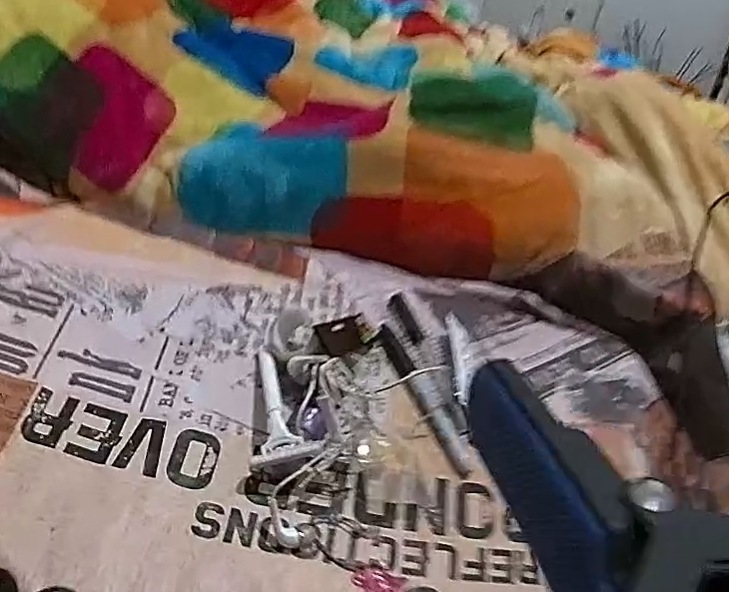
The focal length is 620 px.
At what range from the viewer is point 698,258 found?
0.59 meters

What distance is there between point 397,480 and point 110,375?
0.20 meters

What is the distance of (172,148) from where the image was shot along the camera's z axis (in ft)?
2.05

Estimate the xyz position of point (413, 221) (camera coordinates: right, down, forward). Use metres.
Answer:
(0.047, -0.069, 0.577)

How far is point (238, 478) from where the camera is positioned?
34.7cm

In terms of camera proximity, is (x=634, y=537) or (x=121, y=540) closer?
(x=634, y=537)

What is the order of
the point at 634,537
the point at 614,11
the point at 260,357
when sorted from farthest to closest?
the point at 614,11 → the point at 260,357 → the point at 634,537

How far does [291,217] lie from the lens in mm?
576

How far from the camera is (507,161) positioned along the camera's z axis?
0.60m

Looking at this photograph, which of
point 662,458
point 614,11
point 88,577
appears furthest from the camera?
point 614,11

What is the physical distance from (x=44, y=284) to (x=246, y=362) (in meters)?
0.17

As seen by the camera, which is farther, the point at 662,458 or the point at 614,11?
the point at 614,11

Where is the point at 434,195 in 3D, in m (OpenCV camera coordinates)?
(0.068, -0.093, 0.578)

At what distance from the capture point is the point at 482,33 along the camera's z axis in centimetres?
108.5

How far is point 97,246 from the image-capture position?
458 millimetres

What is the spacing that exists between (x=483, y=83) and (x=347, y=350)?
0.38 m

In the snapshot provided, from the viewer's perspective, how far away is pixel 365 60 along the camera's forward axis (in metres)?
0.78

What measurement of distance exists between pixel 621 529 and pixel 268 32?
0.81 metres

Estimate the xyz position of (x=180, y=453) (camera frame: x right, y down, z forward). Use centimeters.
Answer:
(-10.5, 9.6, 34.7)

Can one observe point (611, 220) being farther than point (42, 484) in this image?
Yes

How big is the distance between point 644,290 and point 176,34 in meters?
0.62

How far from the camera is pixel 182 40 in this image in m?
0.69

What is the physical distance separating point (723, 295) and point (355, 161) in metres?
0.41
